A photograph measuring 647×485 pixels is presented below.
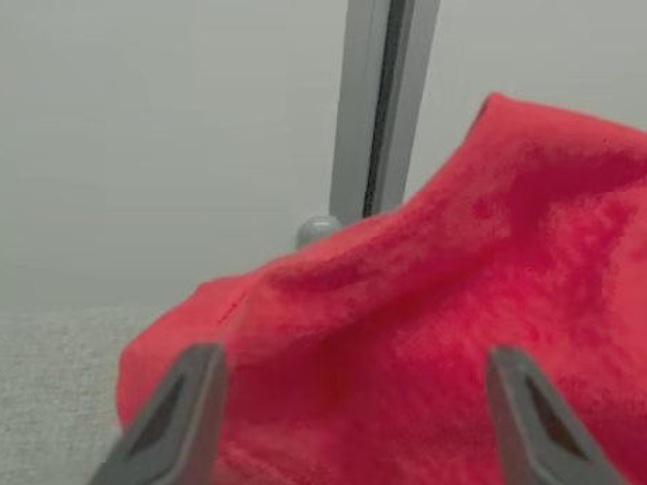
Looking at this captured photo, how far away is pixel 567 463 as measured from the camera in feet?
0.253

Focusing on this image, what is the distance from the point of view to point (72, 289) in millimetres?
583

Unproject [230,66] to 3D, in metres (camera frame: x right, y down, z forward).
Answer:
(-0.064, -0.121, 0.506)

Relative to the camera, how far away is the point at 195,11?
48.5 cm

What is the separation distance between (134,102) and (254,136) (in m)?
0.087

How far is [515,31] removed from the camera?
20.50 inches

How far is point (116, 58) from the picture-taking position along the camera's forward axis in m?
0.495

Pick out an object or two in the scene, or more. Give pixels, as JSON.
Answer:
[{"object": "hump", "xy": [546, 213]}]

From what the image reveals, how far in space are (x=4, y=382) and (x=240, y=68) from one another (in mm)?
324

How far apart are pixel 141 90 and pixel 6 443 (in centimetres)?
34.3

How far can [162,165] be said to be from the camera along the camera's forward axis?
539mm

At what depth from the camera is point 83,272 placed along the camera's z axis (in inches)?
22.71

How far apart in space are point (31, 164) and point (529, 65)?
1.239 feet

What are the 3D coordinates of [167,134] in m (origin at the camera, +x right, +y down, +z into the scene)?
(-0.113, -0.077, 0.526)

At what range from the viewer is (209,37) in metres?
0.494
